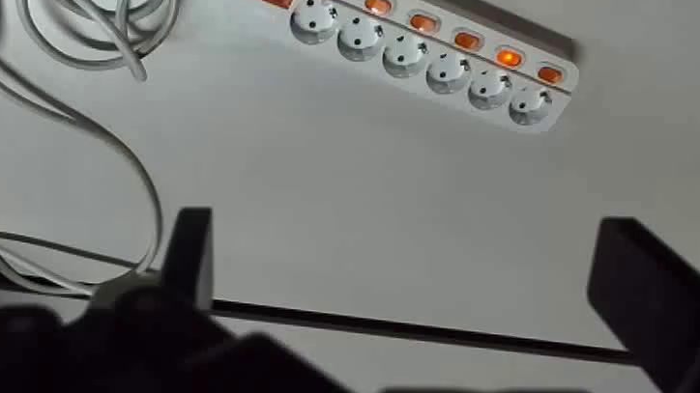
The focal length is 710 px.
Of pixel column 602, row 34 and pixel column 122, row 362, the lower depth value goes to pixel column 122, row 362.
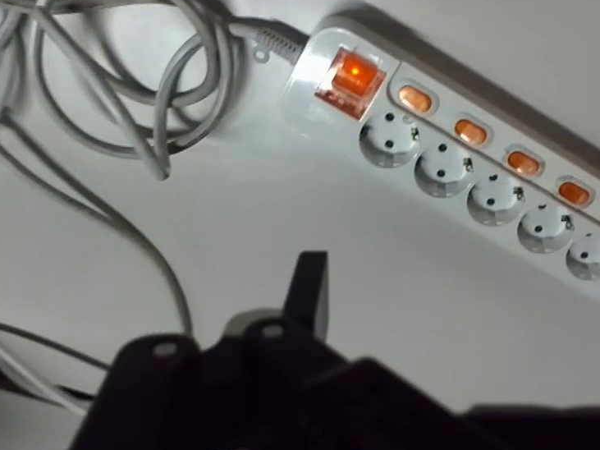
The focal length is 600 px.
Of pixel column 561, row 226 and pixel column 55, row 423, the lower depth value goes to pixel column 561, row 226.
